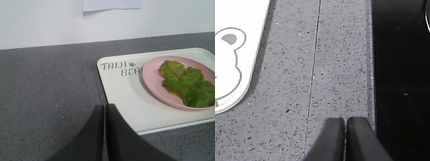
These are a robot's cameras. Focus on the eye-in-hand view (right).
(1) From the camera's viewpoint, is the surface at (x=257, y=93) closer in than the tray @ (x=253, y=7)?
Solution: yep
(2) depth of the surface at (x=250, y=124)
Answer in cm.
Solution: 32.7 centimetres
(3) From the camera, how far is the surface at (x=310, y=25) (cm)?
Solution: 39.7 centimetres
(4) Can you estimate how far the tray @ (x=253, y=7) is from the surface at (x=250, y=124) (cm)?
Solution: 15.2 centimetres
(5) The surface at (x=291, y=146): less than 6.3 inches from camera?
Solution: nope
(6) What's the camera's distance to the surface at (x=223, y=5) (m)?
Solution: 0.421 metres
